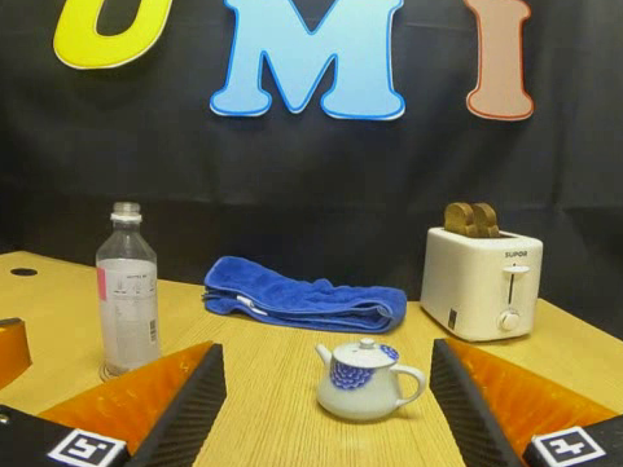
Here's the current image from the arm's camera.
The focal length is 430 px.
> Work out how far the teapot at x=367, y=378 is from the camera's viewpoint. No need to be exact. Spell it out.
Thirty-four centimetres.
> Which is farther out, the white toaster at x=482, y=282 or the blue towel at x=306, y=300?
The blue towel.
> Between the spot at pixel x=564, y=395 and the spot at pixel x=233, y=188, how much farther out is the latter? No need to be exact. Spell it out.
Sixty-two centimetres.
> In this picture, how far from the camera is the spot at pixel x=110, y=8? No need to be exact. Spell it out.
Sixty-six centimetres.
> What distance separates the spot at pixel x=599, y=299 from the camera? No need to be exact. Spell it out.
Sixty-nine centimetres.
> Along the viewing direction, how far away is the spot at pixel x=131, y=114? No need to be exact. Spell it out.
Sixty-nine centimetres.
